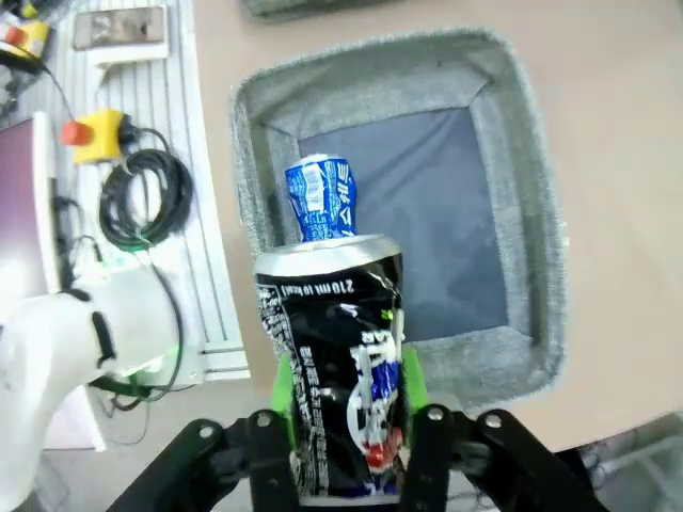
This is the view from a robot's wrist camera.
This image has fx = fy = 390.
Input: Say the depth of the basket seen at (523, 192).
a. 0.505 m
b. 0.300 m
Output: b
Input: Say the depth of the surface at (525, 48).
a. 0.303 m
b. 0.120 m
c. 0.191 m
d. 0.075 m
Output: a
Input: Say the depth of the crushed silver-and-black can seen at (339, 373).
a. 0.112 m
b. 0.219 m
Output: a
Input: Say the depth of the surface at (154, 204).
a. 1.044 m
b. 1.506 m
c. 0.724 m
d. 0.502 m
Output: d
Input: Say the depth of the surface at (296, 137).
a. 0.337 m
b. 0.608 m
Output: a
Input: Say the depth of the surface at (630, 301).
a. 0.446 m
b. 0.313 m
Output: b
